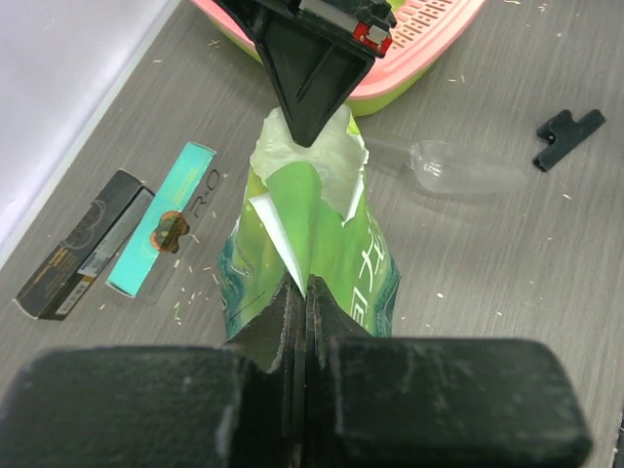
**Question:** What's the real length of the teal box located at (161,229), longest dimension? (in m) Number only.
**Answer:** 0.186

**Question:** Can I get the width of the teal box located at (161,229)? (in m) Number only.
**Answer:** 0.056

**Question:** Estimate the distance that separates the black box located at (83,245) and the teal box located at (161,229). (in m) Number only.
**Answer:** 0.093

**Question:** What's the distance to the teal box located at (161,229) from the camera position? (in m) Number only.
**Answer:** 0.424

